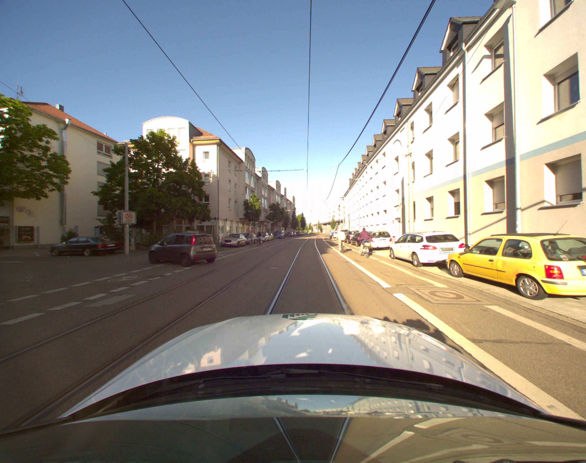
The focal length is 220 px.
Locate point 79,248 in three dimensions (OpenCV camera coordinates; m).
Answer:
(-15.49, 1.26, 15.60)

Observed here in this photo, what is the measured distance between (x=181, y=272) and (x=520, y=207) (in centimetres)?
1324

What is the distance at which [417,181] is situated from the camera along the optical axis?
16.6 meters

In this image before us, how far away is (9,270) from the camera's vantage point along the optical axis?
9728 millimetres

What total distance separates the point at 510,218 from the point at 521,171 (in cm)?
179

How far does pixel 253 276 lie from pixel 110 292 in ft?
12.5

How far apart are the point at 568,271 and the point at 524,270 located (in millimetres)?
620

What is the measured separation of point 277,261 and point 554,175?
36.2ft

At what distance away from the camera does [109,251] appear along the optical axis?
16357mm

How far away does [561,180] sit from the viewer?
743cm

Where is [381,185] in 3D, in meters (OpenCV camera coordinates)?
(9.59, -5.03, 24.84)

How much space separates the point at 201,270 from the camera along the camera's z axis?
28.9ft

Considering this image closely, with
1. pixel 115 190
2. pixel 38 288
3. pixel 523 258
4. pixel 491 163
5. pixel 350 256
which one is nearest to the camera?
pixel 523 258

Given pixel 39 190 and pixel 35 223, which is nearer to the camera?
pixel 39 190

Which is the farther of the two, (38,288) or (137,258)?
(137,258)

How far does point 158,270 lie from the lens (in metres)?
8.95

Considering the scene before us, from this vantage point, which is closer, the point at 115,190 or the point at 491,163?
the point at 491,163

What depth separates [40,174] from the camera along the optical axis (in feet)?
72.8

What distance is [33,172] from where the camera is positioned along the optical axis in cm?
1985

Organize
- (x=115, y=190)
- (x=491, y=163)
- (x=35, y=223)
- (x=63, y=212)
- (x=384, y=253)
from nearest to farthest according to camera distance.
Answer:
(x=491, y=163), (x=384, y=253), (x=115, y=190), (x=35, y=223), (x=63, y=212)

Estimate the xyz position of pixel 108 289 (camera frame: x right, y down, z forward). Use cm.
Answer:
(-525, 162, 611)

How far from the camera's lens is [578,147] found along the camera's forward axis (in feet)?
21.8

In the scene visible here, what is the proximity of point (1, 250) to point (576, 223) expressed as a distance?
37.2 meters
